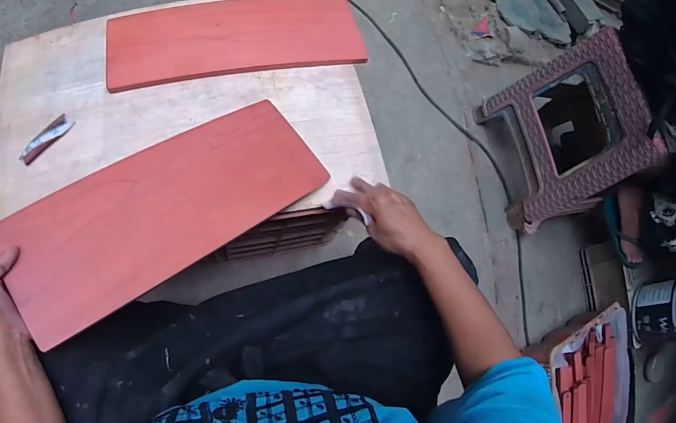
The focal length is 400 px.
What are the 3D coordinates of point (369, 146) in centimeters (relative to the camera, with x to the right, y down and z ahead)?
(4.9, -9.6, 59.3)

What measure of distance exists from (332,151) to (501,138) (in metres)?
0.71

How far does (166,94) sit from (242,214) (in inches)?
9.36

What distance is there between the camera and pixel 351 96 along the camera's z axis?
0.61 meters

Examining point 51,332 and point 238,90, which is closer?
point 51,332

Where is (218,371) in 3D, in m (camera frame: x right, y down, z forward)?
(-0.126, 0.178, 0.401)

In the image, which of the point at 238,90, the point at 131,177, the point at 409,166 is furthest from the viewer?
the point at 409,166

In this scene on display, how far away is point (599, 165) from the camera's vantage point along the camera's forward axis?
72.9cm

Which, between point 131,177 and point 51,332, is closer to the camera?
point 51,332

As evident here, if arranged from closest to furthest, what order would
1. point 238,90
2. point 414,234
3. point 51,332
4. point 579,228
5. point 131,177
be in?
point 51,332, point 131,177, point 414,234, point 238,90, point 579,228

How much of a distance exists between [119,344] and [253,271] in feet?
1.42

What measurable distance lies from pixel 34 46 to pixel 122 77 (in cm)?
21.3

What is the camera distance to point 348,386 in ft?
1.51

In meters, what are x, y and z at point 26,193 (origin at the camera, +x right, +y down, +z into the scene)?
(-0.446, -0.031, 0.449)

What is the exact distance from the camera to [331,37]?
595 millimetres

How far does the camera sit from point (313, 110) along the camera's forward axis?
1.931 ft

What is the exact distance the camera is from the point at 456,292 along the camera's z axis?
0.41 metres

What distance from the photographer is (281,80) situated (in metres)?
0.59

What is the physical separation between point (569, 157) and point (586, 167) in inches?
15.98

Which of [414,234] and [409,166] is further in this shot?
[409,166]

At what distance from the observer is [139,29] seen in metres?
0.54

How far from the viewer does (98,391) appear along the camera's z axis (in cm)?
33.1

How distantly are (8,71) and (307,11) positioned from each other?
1.751ft
